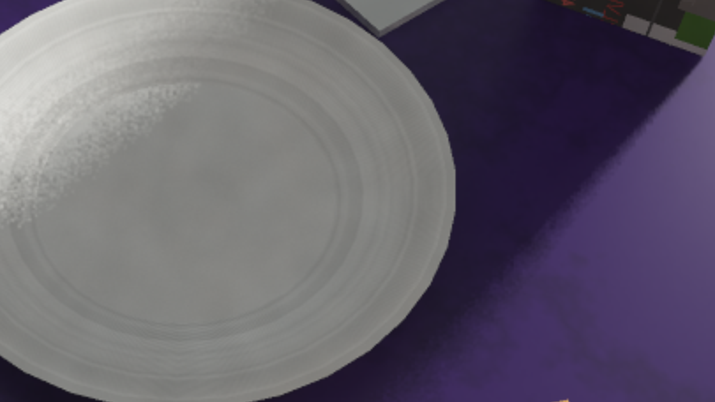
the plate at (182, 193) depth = 415 mm
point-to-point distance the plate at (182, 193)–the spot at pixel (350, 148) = 60 mm
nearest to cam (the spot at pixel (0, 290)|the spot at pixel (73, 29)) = The spot at pixel (0, 290)
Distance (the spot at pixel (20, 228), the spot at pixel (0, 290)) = 29 mm
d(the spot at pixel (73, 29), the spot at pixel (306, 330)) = 147 mm
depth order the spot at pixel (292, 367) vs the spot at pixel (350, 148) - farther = The spot at pixel (350, 148)
